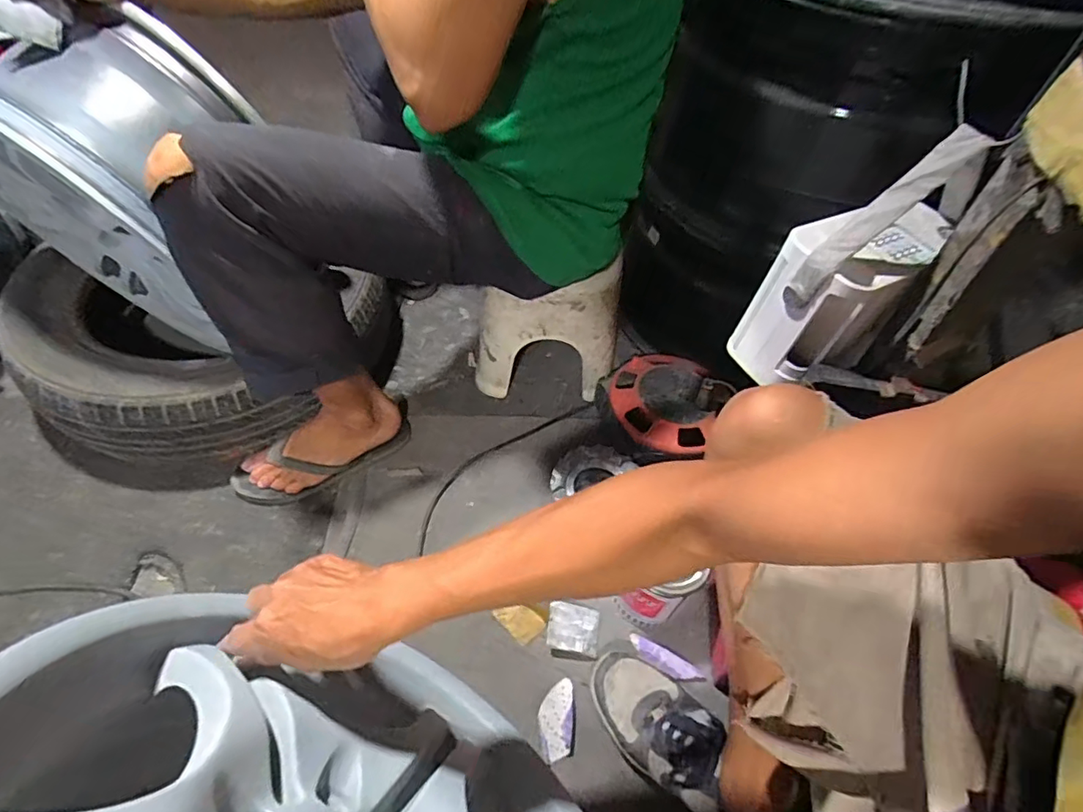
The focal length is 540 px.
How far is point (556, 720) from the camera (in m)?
0.62
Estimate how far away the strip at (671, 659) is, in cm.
68.2
